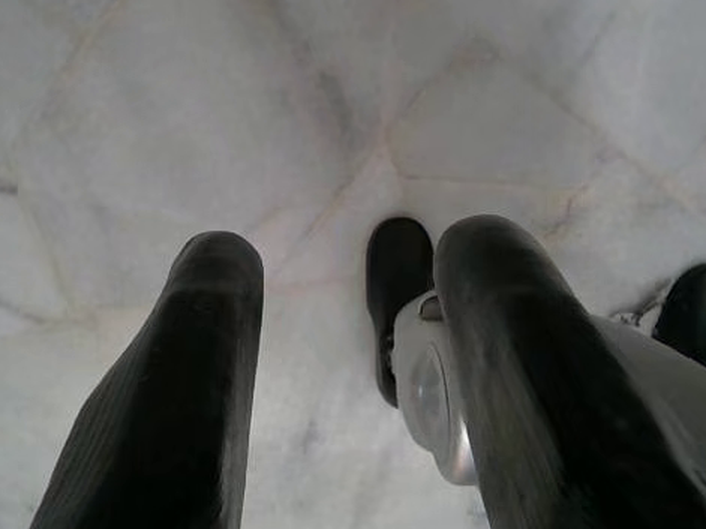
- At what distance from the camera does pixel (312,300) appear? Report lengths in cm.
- 65.0cm
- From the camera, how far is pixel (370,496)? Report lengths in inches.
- 27.0in
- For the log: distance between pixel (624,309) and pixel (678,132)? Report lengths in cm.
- 18.9cm
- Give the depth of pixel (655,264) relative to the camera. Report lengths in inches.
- 25.5in
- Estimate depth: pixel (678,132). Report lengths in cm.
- 62.8cm
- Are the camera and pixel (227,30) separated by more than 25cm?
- yes
